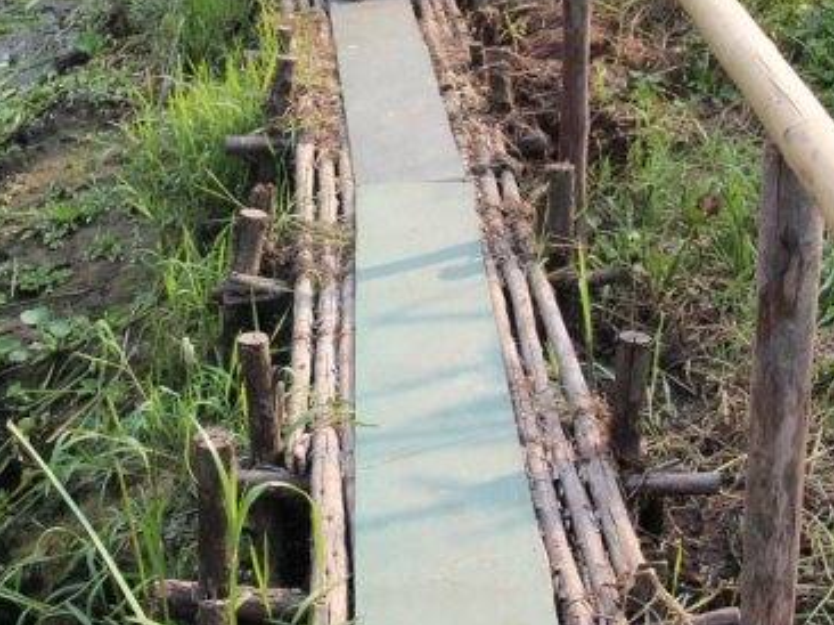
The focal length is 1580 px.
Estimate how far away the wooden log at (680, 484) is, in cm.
297.3
